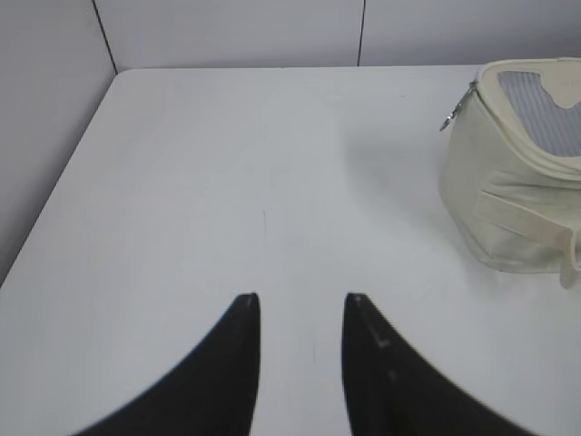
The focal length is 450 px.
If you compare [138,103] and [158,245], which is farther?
[138,103]

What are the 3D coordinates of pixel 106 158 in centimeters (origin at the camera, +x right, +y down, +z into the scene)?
(-22.8, -5.5, 55.6)

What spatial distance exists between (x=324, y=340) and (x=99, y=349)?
19.0cm

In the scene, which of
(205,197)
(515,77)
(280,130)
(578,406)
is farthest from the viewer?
(280,130)

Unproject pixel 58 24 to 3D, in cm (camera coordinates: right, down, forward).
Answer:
(-28.9, -22.2, 56.2)

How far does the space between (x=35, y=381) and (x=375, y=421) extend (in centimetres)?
37.2

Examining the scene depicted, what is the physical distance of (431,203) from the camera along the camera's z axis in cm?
49.3

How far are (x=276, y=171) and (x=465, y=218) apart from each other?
0.713ft

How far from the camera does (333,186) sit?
0.52 m

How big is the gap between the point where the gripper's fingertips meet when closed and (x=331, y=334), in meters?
0.28

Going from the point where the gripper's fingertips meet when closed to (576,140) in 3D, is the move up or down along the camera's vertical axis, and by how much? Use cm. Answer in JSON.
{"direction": "up", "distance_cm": 8.5}

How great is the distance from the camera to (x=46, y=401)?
35.1cm

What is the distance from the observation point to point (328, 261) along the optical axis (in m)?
0.44

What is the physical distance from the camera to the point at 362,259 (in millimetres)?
442

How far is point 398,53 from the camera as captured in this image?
728mm

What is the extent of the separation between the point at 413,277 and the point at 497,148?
0.456ft

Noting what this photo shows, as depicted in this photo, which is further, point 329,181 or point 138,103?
point 138,103

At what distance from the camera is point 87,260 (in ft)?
1.46

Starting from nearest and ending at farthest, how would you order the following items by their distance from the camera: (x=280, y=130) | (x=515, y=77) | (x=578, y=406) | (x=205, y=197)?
1. (x=578, y=406)
2. (x=515, y=77)
3. (x=205, y=197)
4. (x=280, y=130)

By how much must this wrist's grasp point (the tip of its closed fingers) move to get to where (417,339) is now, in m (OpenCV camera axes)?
(0.105, 0.080, 0.262)

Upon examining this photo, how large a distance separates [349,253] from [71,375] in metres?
0.27

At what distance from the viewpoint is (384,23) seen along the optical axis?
69.1 cm

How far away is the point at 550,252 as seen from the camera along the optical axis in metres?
0.40

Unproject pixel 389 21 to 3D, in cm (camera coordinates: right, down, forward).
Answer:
(15.3, -27.9, 69.1)

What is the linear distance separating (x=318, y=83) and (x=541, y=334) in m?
0.44

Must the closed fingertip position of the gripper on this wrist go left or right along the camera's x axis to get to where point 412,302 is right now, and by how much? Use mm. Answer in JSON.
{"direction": "right", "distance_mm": 108}
